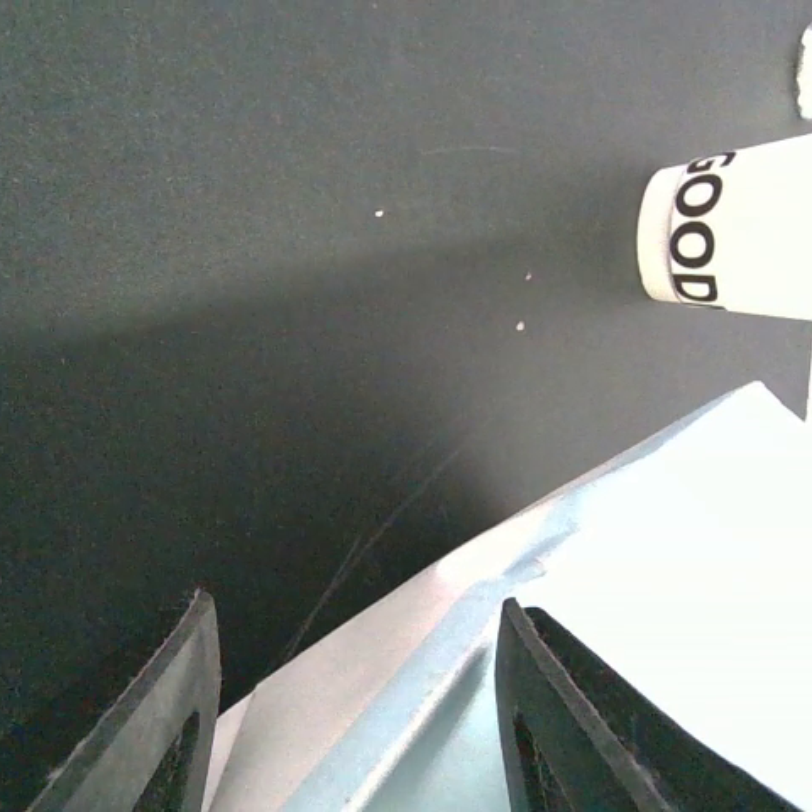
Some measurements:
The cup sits 246 mm from the gripper's fingertips.
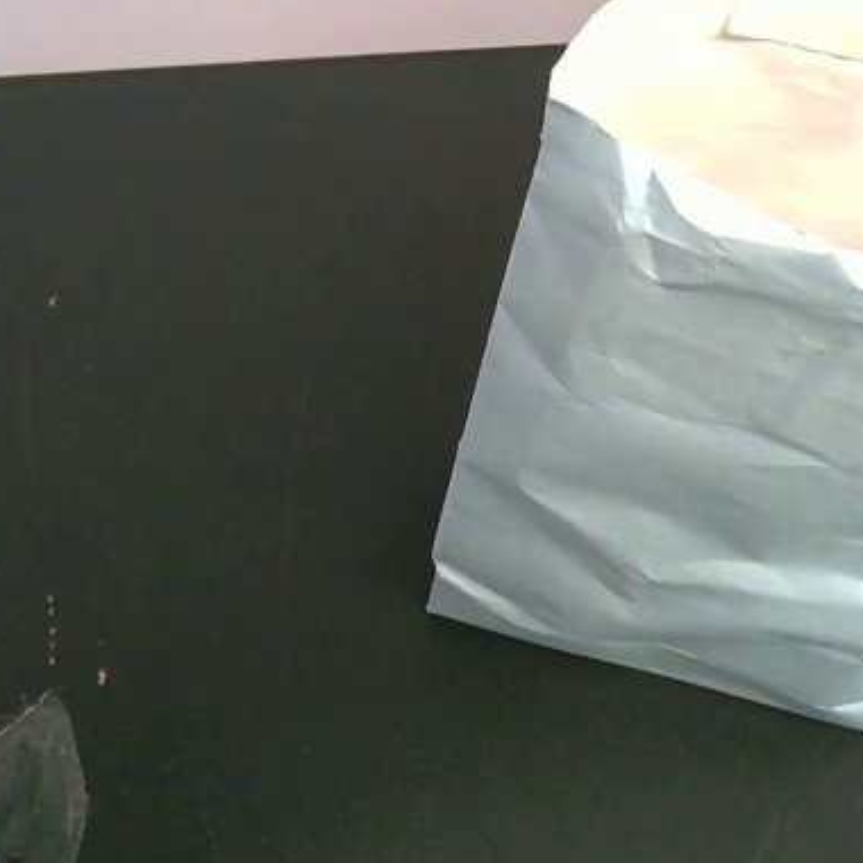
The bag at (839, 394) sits 109 mm from the gripper's fingertips.
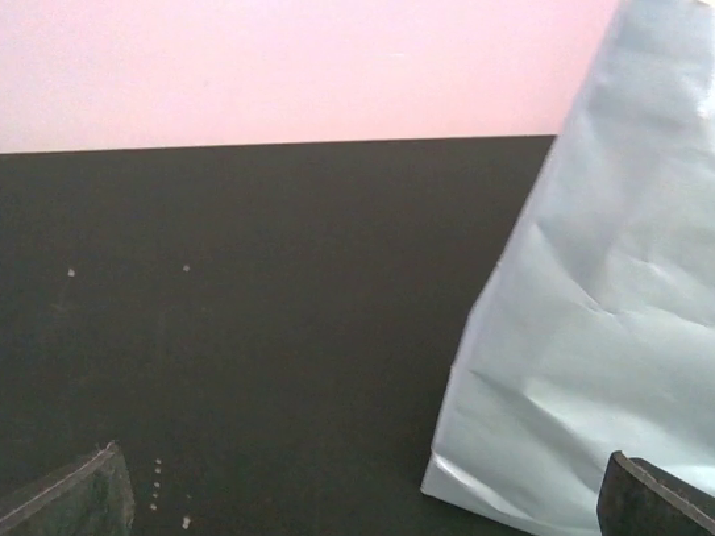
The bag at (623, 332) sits 83 mm from the gripper's fingertips.
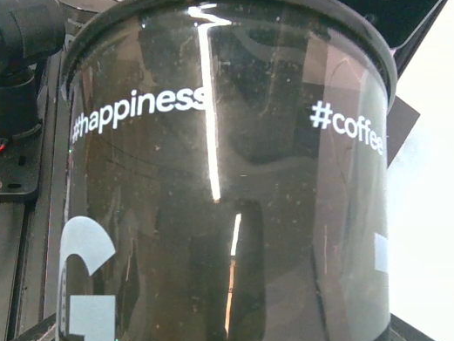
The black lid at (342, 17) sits 79 mm from the gripper's fingertips.
